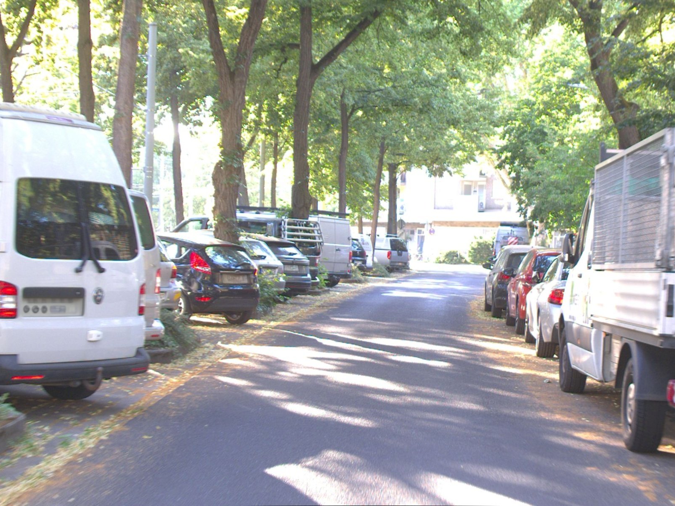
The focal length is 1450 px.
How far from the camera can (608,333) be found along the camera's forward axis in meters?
12.7

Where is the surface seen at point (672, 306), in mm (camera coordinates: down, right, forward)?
(334, 2108, 9077)

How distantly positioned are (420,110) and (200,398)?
3796cm

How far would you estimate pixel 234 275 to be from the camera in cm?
2346

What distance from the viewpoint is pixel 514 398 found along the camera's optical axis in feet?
46.6

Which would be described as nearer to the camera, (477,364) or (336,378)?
(336,378)

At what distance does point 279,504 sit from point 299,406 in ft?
15.8

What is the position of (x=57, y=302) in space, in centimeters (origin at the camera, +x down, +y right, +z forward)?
(39, -219, 1137)

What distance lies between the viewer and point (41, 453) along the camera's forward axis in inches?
386

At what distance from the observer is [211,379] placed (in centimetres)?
1531

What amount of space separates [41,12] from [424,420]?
825 inches

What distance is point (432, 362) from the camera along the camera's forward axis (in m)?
18.0

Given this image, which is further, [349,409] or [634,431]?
[349,409]

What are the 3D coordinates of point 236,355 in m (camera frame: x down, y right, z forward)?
(1.30, -1.28, 18.44)

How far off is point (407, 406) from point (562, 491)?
4.50m

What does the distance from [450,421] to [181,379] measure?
13.4 ft

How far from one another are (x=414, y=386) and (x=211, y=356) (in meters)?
4.04

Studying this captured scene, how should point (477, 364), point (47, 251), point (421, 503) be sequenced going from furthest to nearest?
point (477, 364) > point (47, 251) > point (421, 503)

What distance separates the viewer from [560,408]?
13.5 metres

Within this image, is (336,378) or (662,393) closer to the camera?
(662,393)

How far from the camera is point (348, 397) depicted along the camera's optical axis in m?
13.9

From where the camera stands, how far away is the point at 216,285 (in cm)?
2335

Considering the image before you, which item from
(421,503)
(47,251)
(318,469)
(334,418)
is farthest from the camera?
(334,418)
